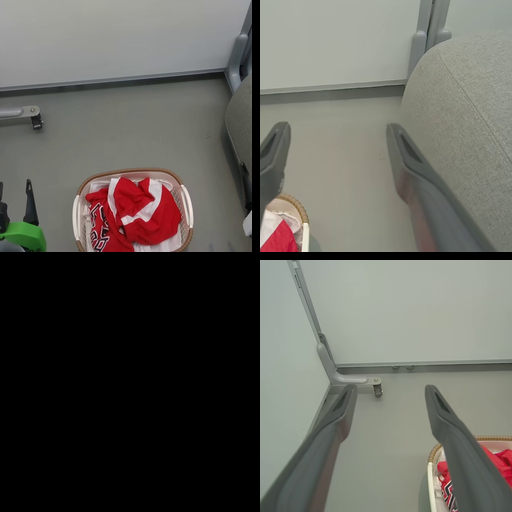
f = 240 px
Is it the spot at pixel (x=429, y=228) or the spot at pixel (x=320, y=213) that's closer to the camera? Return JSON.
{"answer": "spot at pixel (x=429, y=228)"}
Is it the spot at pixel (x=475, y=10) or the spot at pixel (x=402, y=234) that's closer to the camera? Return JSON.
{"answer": "spot at pixel (x=402, y=234)"}
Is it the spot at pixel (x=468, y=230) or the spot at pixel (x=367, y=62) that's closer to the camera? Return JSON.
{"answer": "spot at pixel (x=468, y=230)"}
